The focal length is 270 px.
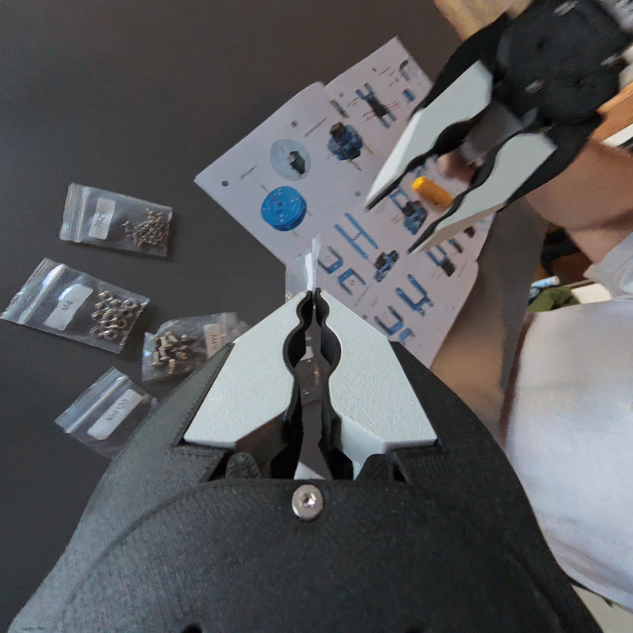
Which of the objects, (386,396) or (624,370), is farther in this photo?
(624,370)

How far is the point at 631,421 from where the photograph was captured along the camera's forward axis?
27.4 cm

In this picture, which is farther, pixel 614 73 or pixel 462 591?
pixel 614 73

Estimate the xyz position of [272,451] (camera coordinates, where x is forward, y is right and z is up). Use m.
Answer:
(0.072, -0.012, -0.037)

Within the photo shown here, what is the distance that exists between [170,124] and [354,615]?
0.30 metres

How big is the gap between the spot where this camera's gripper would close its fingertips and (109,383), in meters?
0.14

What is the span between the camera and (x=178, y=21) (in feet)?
0.80

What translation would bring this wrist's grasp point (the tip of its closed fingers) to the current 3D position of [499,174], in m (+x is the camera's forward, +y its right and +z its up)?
(0.017, 0.117, 0.076)

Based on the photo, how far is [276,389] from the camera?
7.8cm

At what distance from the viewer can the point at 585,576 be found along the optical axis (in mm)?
272

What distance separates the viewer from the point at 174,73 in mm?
231

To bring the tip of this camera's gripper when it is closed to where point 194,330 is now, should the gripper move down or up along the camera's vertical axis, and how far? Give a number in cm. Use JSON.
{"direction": "down", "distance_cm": 2.4}

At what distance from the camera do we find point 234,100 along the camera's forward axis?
25.2 centimetres

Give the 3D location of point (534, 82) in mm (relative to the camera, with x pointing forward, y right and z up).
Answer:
(160, 131, 141)

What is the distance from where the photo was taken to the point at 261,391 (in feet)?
0.25

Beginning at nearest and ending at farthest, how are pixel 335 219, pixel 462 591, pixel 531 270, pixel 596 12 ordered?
1. pixel 462 591
2. pixel 596 12
3. pixel 335 219
4. pixel 531 270

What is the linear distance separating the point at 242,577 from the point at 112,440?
0.550ft

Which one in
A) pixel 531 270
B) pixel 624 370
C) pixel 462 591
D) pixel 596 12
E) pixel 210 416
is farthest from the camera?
pixel 531 270

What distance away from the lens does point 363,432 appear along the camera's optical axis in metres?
0.07

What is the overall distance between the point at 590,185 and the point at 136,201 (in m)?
0.46

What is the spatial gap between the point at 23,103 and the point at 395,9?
0.52 meters

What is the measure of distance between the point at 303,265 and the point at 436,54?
0.54 meters

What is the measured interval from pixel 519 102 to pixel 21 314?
33.2 cm

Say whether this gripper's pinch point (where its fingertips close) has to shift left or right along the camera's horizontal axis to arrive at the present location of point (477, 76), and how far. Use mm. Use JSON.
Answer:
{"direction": "right", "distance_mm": 100}

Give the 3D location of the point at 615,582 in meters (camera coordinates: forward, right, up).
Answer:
(0.251, 0.282, -0.251)

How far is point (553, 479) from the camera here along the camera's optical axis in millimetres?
288

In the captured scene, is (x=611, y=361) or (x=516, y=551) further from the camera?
(x=611, y=361)
